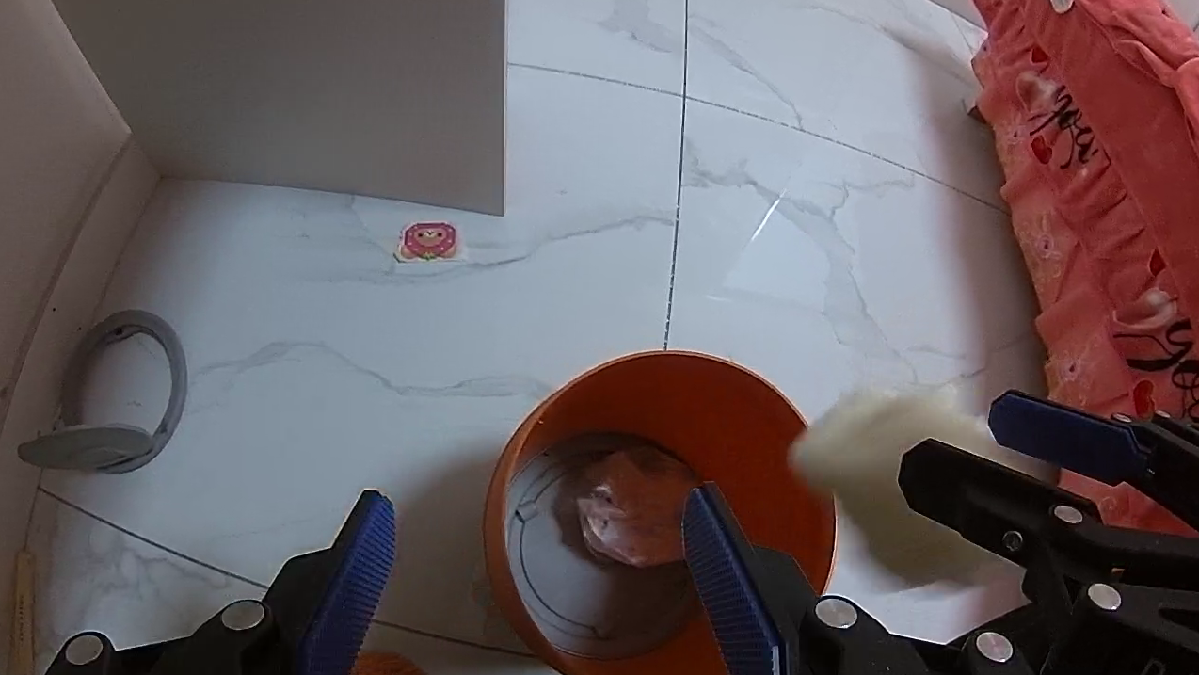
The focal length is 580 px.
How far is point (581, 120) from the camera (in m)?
0.777
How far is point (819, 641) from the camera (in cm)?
6.9
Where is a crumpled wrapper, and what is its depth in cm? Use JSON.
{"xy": [623, 509], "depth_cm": 53.5}
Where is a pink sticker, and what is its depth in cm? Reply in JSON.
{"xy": [430, 241], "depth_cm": 69.4}
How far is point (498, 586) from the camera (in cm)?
34.2
